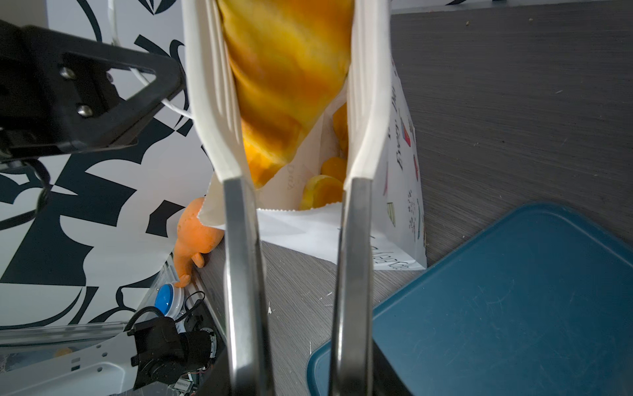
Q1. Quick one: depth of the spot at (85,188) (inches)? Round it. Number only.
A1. 19

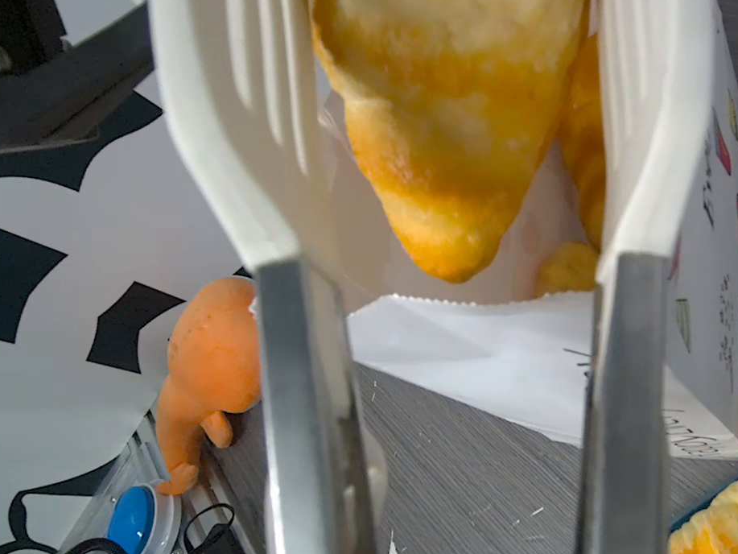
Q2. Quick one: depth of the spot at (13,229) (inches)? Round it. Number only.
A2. 23

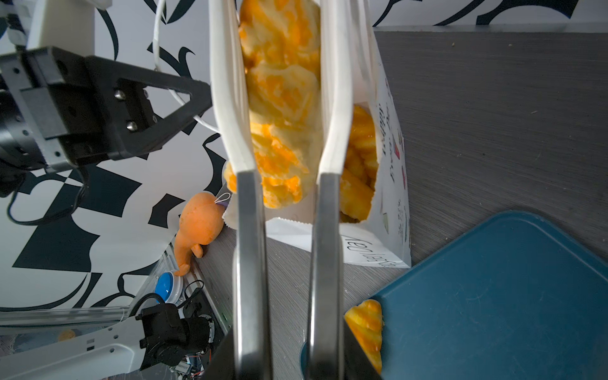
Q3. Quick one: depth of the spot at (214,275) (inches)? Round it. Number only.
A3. 21

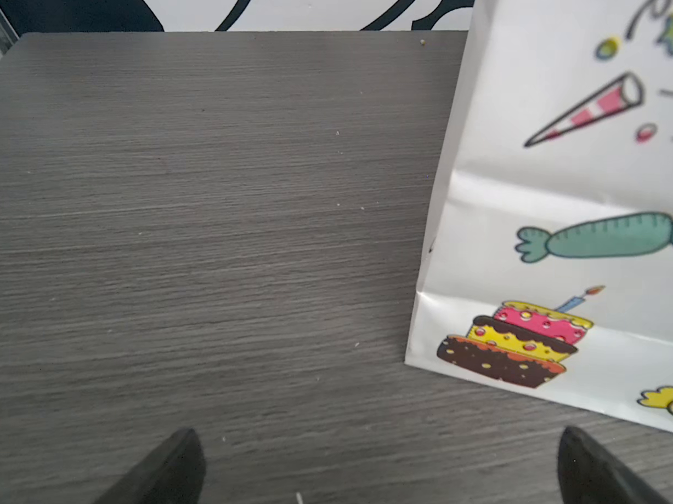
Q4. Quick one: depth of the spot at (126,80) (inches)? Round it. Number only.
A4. 13

